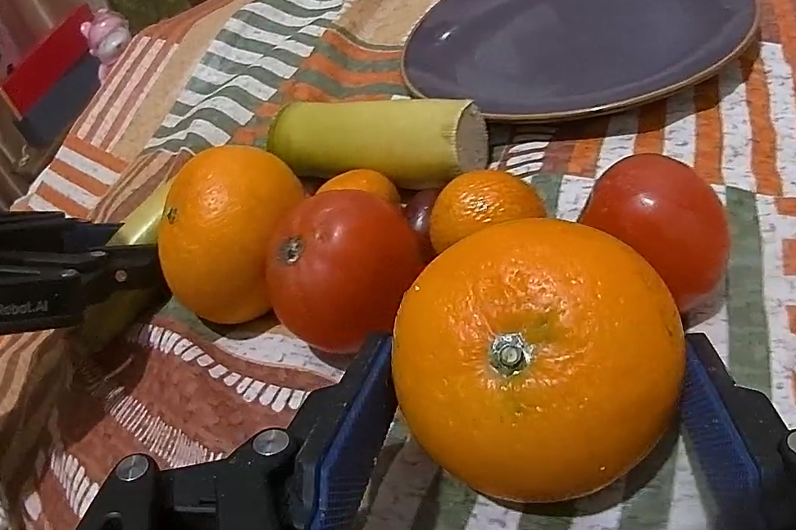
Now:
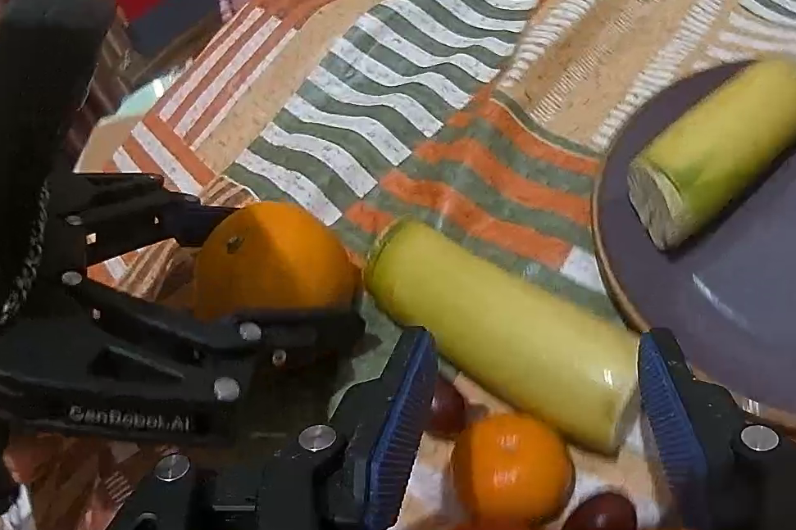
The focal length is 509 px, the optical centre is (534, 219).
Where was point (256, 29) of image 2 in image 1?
[146, 52]
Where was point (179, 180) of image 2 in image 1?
[101, 176]
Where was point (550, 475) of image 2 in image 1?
[381, 184]
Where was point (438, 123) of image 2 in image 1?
[294, 68]
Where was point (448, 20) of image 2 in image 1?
[293, 10]
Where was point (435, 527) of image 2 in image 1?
hidden
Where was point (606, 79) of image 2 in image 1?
[411, 7]
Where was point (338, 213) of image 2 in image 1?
[228, 138]
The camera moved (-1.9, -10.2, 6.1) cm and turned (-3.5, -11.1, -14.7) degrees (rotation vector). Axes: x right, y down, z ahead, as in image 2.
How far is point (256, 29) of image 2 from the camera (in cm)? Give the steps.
In image 1: (146, 52)
Lens distortion: too large to triangulate
Estimated depth ~ 30.9 cm
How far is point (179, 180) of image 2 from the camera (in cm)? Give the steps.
In image 1: (101, 176)
Lens distortion: too large to triangulate
Estimated depth ~ 27.3 cm
